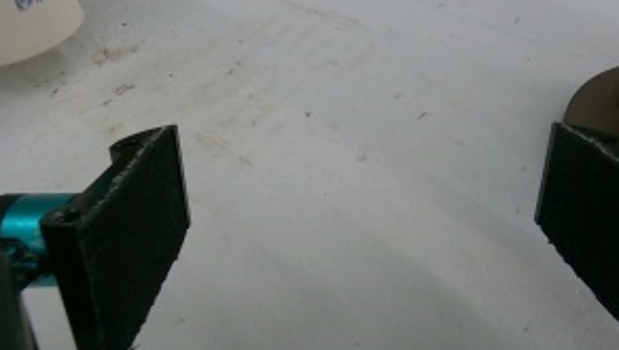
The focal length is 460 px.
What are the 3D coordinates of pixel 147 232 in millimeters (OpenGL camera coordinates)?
(-29, -10, -85)

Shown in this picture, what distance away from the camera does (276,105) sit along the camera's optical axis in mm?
189

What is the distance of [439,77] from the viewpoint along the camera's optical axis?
194mm

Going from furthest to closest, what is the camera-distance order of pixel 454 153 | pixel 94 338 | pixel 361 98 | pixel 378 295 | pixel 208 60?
pixel 208 60 > pixel 361 98 > pixel 454 153 > pixel 378 295 > pixel 94 338

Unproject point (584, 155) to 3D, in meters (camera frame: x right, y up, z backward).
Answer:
(0.053, 0.004, -0.087)

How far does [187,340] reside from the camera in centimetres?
12.5

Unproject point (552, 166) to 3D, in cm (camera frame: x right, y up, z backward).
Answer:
(5.3, 0.2, -9.8)

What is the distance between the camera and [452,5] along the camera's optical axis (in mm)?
233

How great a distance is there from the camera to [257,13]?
0.787ft

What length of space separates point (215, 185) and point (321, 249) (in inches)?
1.80

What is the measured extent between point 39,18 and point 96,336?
6.46 inches

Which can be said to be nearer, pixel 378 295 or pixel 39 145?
pixel 378 295

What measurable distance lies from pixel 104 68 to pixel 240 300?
0.458 feet

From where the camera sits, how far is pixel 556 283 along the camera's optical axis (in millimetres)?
128

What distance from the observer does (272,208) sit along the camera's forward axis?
15.3 centimetres

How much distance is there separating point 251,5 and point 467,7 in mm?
112

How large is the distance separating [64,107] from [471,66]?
175mm

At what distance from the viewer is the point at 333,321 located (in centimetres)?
12.5

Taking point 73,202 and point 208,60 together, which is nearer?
point 73,202

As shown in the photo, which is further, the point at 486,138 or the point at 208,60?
the point at 208,60

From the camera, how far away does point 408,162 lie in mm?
163

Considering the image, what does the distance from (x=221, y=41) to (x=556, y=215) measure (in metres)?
0.175

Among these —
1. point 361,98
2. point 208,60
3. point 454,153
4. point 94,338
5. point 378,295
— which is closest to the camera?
point 94,338
